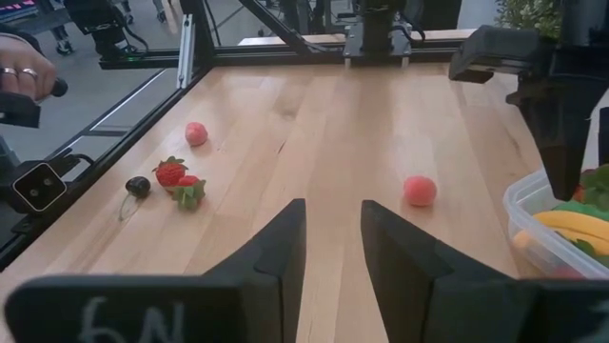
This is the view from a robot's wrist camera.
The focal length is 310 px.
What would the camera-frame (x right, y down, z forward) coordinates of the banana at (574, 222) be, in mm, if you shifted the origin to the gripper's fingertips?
(203, 22, 129)
